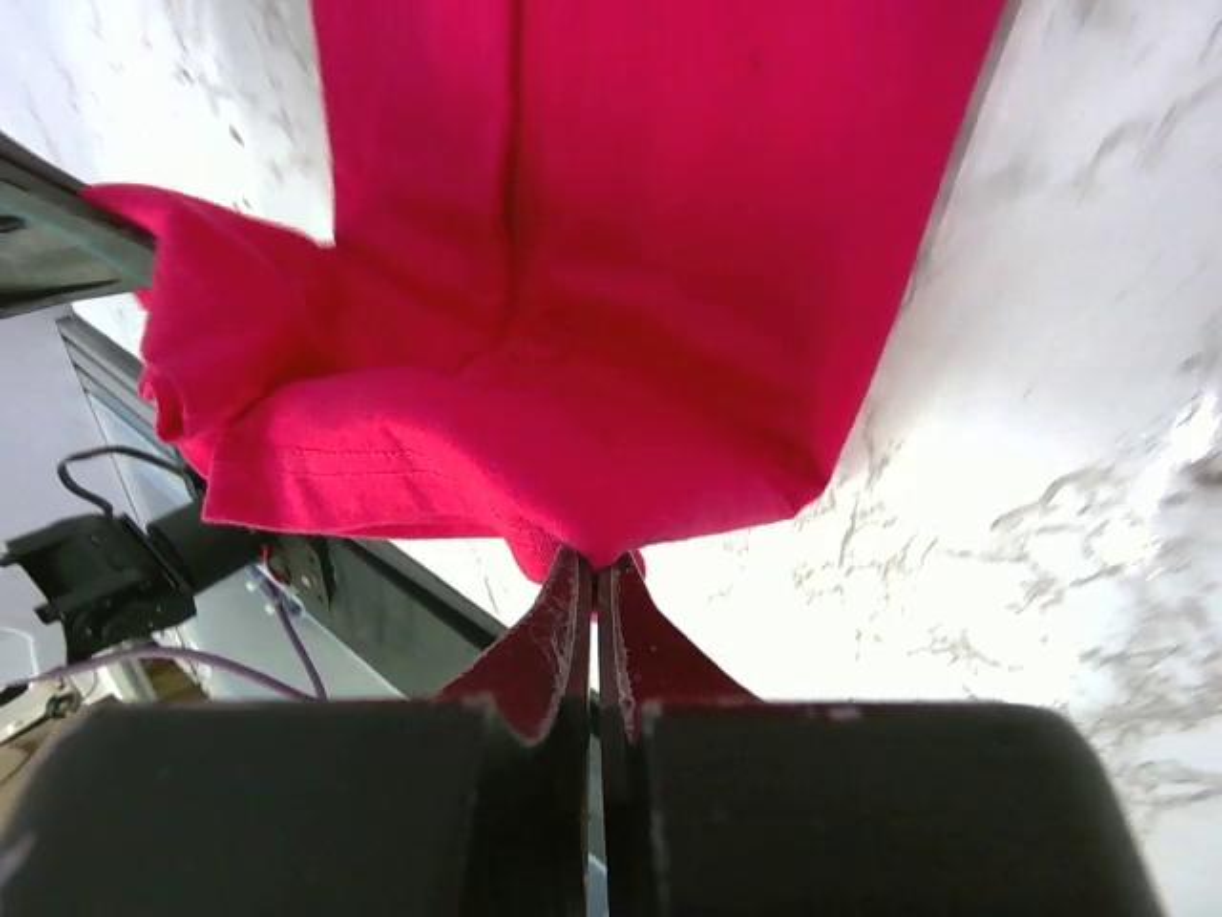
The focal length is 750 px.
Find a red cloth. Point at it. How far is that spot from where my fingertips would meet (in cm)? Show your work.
Where the fingertips would meet: at (597, 564), depth: about 14.9 cm
Red cloth: at (592, 319), depth: about 24.5 cm
Forward = object depth - fingertip depth = 24.5 - 14.9 = 9.6 cm
Right of the fingertips: about -0.3 cm
Down from the fingertips: about -6.7 cm
Straight-line distance = sqrt(forward^2 + right^2 + down^2) = sqrt(9.6^2 + (-0.3)^2 + (-6.7)^2) = 11.7 cm
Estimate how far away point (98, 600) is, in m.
0.455
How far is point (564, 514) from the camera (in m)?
0.143
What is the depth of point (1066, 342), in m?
0.170
